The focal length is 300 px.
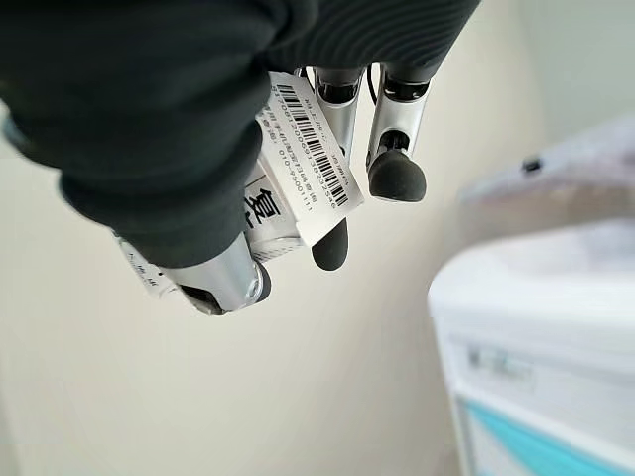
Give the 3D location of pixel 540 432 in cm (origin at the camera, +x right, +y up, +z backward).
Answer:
(19.6, -16.7, -26.2)

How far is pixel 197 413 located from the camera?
50.9cm

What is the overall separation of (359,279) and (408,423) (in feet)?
0.96

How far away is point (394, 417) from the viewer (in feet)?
1.91

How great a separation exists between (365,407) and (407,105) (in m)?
0.60

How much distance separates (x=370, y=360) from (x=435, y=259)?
24.0 cm

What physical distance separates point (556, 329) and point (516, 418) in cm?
10.7

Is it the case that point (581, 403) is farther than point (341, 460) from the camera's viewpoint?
No

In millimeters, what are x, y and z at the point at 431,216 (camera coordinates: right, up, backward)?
(243, 47, -627)

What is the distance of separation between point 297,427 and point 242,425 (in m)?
0.10

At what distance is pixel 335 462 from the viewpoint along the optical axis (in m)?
0.55

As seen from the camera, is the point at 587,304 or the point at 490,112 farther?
the point at 490,112

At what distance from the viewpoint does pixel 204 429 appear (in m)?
0.51

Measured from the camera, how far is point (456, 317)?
1.166 ft

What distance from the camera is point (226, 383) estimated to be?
0.52m

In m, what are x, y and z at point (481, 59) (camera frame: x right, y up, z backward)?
(0.374, 0.397, -0.676)

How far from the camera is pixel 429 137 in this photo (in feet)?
2.08

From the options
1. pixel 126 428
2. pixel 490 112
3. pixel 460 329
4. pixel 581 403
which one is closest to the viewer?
pixel 581 403

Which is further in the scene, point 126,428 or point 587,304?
point 126,428

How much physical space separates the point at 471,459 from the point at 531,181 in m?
0.43

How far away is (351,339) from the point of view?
57.7cm

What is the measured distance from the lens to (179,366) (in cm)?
50.4

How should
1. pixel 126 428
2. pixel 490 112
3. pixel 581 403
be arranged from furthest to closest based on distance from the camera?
pixel 490 112 > pixel 126 428 > pixel 581 403
